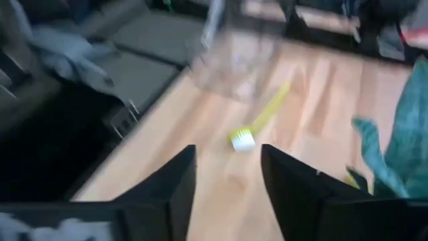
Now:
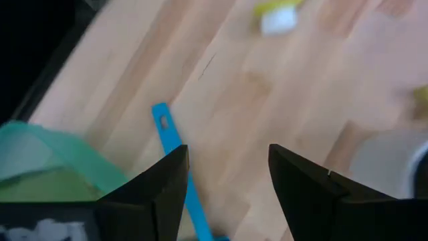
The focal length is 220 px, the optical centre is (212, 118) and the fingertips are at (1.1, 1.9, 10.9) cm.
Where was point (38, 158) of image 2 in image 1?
out of view
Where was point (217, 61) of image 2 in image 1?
[205, 169]
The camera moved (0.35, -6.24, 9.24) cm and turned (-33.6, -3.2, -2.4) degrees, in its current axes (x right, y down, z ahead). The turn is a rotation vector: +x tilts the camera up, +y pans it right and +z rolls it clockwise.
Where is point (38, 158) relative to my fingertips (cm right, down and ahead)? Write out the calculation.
In image 1: out of view, so can't triangulate
Depth by eye ~ 20.1 cm
Right of the camera ~ -16.2 cm
Down from the camera ~ 3.7 cm
Offset = (right, down, depth) - fingertips = (-16.2, 3.7, 20.1) - (1.1, 1.9, 10.9) = (-17.3, 1.8, 9.2) cm
Between the fingers? no
